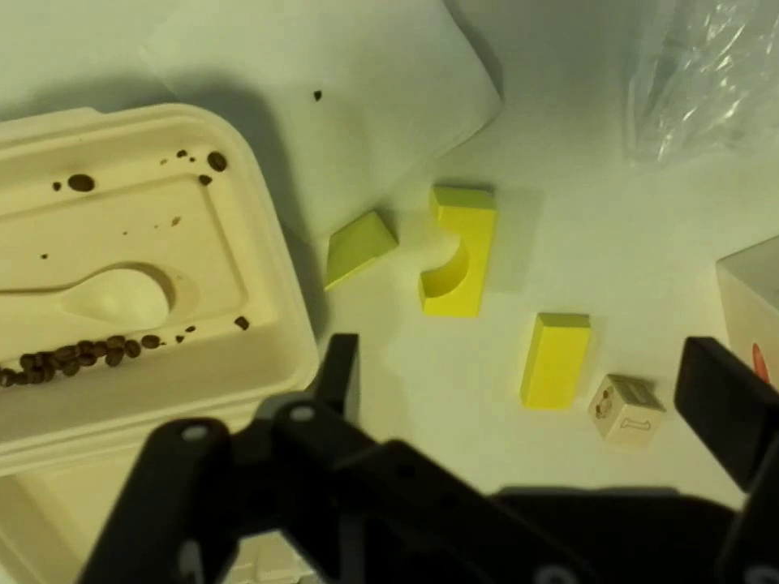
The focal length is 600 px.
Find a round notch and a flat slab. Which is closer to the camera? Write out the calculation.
Round notch: pixel (477, 252), depth ≈ 30.0 cm
Flat slab: pixel (556, 365), depth ≈ 35.1 cm
Comparison: 30.0 < 35.1
Closer: round notch
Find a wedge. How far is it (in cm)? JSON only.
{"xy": [360, 246], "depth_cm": 28.9}
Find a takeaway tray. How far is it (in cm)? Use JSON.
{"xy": [270, 218], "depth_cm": 26.5}
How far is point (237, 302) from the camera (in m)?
0.331
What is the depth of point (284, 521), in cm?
11.6
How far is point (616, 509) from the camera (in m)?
0.092
